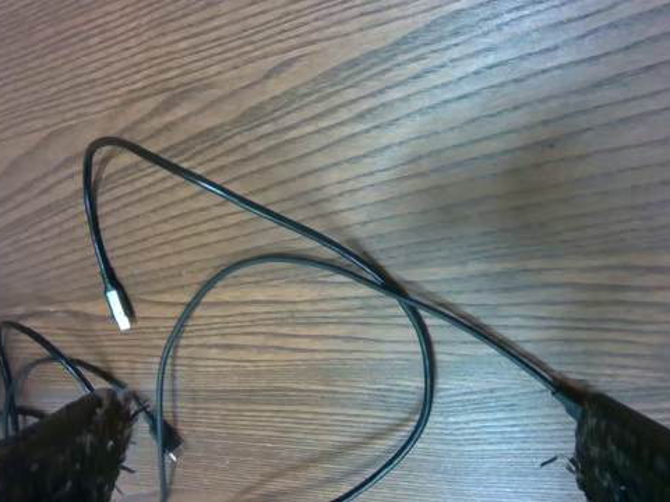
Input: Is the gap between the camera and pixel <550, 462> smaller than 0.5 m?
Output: Yep.
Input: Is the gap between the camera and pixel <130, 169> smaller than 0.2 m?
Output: Nope.
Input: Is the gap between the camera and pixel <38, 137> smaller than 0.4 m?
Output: Yep.
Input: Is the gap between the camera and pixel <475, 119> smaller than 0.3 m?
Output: Yep.
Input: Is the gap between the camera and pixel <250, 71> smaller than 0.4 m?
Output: Yep.
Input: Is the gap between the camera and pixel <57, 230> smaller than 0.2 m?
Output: Nope.
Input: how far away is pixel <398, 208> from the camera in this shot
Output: It's about 0.235 m away.
